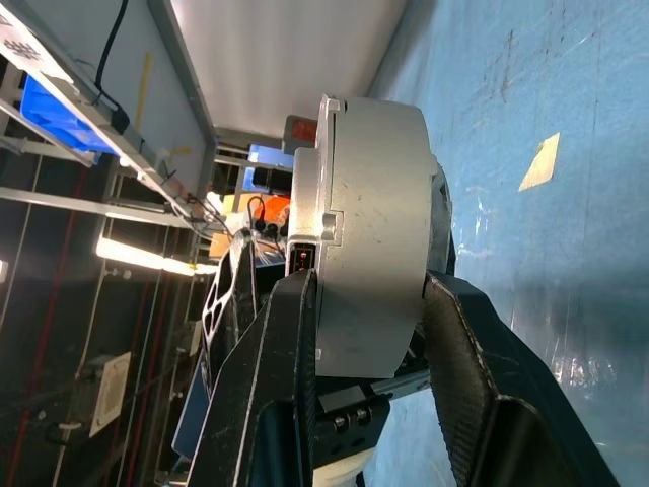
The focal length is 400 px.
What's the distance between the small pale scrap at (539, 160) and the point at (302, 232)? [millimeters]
185
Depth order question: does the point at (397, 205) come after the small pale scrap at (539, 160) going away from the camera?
nope
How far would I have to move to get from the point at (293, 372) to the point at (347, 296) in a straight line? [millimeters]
30
